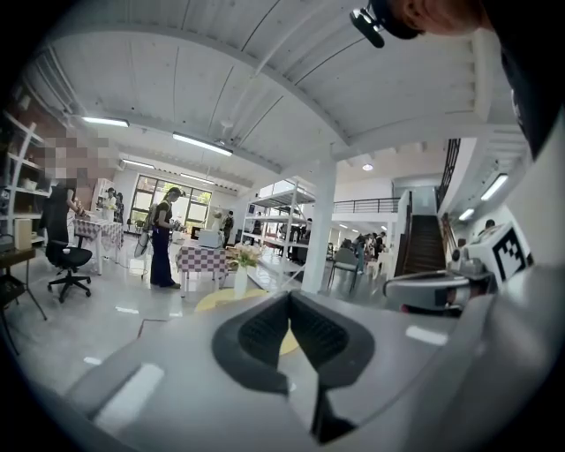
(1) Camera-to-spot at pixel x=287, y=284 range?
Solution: 2.32 m
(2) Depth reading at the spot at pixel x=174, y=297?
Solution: 1.39 m
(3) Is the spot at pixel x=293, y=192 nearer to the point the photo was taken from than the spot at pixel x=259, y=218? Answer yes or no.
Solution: yes
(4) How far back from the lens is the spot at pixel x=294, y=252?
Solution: 2.95 m
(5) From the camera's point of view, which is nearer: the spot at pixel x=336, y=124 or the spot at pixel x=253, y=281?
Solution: the spot at pixel x=336, y=124
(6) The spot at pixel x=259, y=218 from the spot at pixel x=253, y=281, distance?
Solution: 1.35 m
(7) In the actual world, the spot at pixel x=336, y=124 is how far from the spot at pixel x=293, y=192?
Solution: 1.25 m
